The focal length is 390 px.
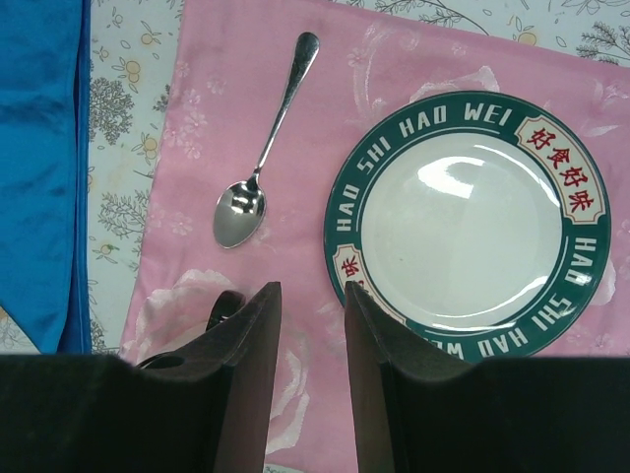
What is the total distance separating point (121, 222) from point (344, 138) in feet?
0.623

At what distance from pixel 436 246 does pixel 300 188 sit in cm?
11.2

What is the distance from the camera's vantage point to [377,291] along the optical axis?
0.293 m

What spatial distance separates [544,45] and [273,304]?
11.33 inches

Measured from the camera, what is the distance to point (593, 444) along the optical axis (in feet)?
0.097

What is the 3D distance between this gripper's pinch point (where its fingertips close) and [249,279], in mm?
162

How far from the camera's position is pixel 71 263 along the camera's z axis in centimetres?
31.3

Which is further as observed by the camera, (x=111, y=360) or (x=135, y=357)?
(x=135, y=357)

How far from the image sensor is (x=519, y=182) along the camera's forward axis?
28.2 centimetres

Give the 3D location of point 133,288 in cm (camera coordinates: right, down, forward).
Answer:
(-15.0, 3.9, 31.6)

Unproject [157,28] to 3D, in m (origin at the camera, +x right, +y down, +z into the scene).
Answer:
(-0.122, -0.163, 0.294)

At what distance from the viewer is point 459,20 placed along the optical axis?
0.281 meters

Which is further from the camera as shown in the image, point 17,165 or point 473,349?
point 17,165

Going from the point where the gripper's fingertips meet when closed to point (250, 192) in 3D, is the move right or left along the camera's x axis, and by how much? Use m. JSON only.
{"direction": "left", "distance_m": 0.048}

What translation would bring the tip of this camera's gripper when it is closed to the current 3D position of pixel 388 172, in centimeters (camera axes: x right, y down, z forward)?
(5.5, -6.9, 13.6)

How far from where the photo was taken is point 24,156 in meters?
0.308

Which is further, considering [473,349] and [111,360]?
[473,349]

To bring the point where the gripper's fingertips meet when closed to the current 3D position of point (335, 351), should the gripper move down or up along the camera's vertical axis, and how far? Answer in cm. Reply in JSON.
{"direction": "down", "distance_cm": 6.8}

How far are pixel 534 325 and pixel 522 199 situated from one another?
9.3 centimetres

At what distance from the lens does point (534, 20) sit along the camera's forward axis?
278 millimetres

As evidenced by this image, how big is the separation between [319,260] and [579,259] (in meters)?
0.189

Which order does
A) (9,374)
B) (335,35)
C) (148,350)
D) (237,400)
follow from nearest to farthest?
(9,374), (237,400), (335,35), (148,350)

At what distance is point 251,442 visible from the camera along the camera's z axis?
8.5cm

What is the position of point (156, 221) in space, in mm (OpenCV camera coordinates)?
(-122, -15, 296)

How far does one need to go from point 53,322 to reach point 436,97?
346mm

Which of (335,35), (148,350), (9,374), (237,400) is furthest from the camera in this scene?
(148,350)

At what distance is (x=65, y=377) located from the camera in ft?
0.109
